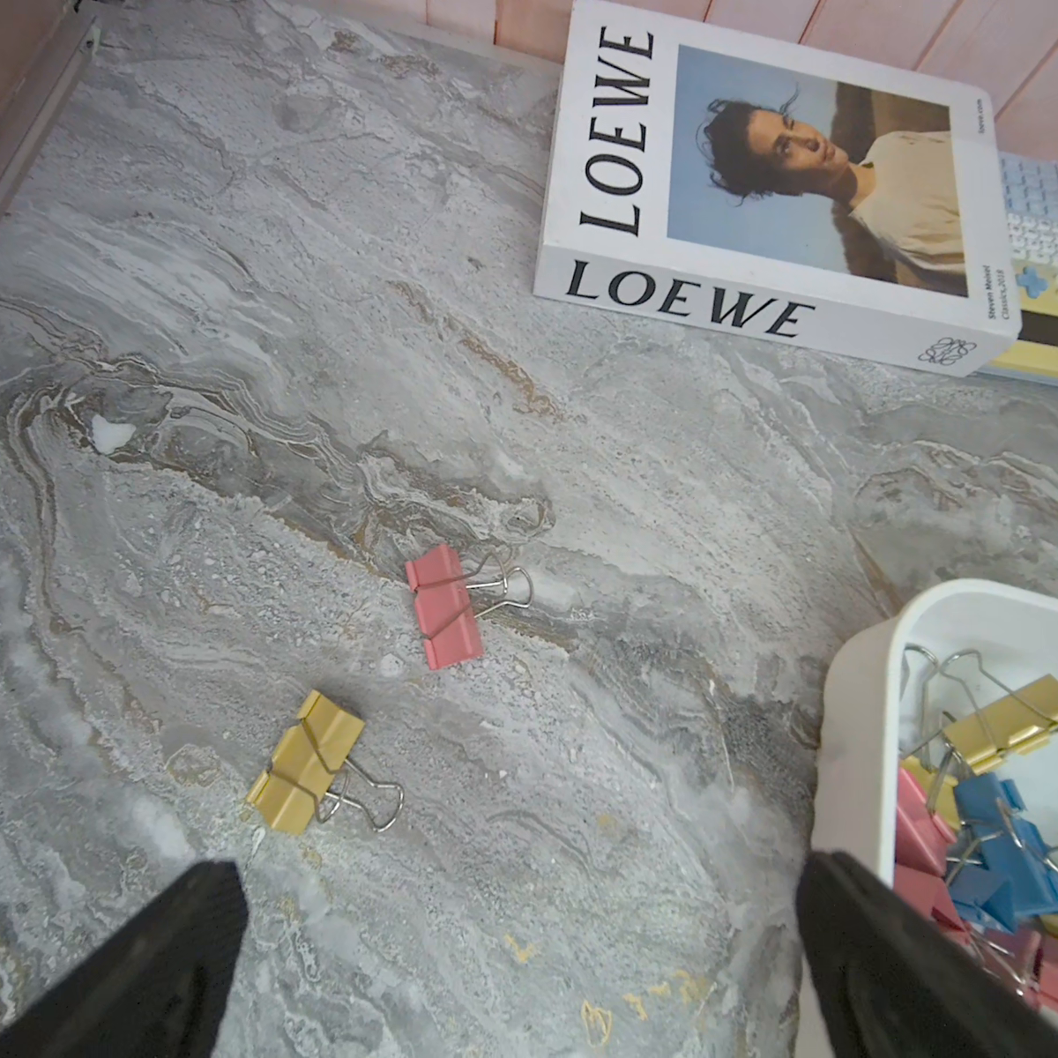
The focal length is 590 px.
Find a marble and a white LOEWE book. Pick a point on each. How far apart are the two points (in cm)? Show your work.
Marble: pixel (249, 380), depth ≈ 31.0 cm
White LOEWE book: pixel (773, 185), depth ≈ 33.1 cm
Gap across the image ≈ 30.3 cm
Depth gap = 33.1 − 31.0 = 2.1 cm
Straight-line distance = √(gap across the image² + depth gap²) = √(30.3² + 2.1²) = 30.4 cm
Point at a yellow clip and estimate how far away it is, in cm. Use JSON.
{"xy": [1038, 714], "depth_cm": 25.7}
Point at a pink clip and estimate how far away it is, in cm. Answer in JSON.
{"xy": [926, 839], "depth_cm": 25.2}
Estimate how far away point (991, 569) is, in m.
0.326
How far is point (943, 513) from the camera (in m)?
0.333
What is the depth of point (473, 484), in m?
0.307
